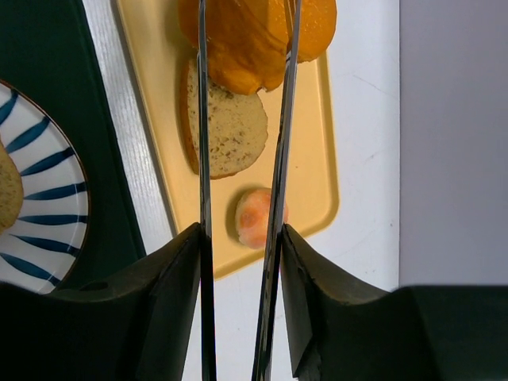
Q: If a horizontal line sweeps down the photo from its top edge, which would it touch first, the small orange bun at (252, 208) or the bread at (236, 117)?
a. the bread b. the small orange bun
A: a.
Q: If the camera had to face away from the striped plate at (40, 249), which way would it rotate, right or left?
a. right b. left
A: a.
